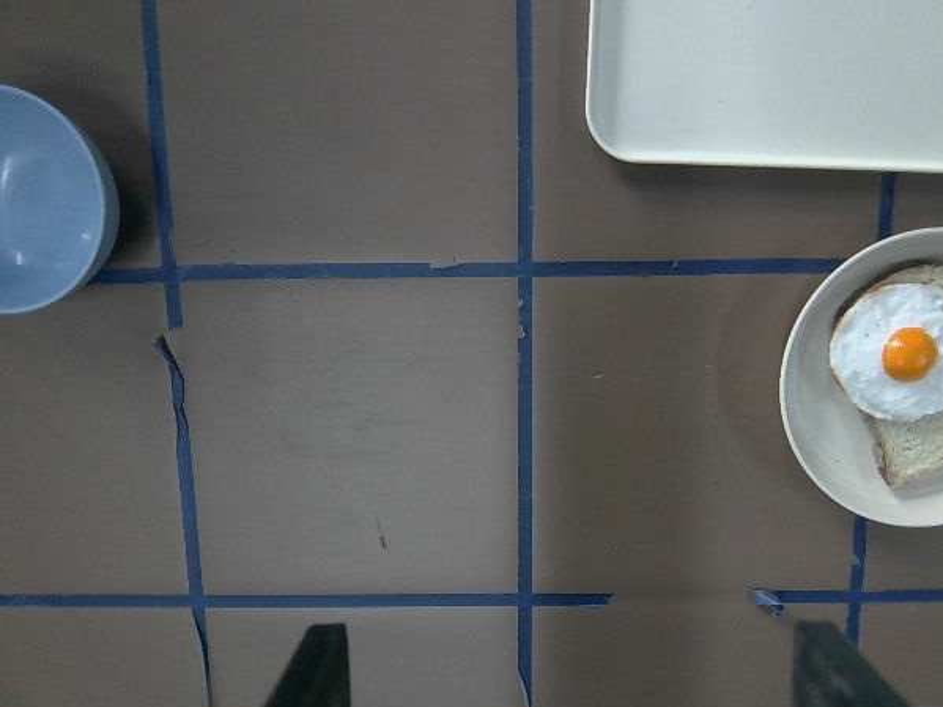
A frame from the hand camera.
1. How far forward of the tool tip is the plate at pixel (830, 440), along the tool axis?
342 mm
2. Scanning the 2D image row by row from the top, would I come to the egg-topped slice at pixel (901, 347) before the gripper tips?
yes
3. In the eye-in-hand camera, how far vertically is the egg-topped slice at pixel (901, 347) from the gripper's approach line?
46 mm up
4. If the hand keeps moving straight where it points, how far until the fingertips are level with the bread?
332 mm
